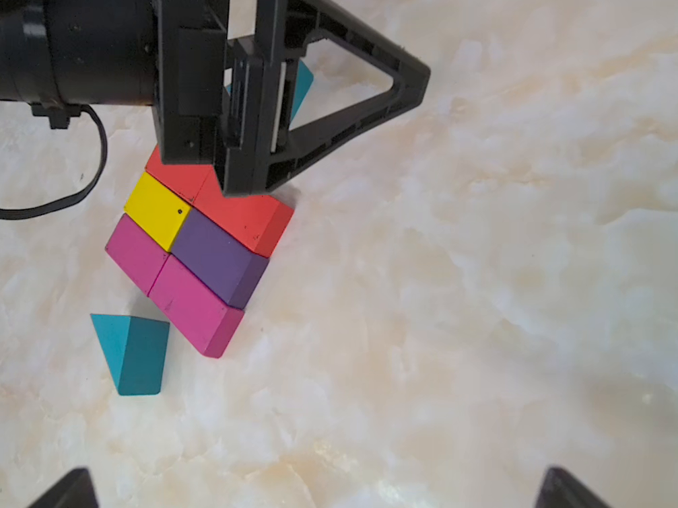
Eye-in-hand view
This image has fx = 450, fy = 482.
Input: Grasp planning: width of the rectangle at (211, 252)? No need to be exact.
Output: 3 cm.
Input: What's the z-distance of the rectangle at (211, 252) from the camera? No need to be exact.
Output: 26 cm.
